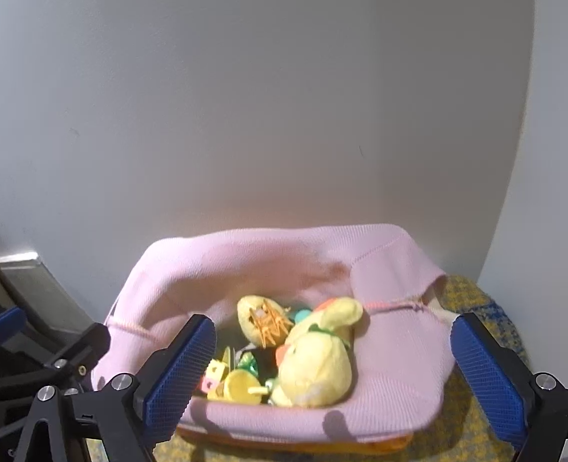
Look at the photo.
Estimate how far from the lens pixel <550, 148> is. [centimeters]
23.3 cm.
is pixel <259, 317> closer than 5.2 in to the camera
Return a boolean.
False
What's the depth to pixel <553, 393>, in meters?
0.048 m.
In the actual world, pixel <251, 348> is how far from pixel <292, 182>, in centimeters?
20.3 cm.
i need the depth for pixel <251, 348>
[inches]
13.5 in.
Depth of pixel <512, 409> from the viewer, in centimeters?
5.3 cm.
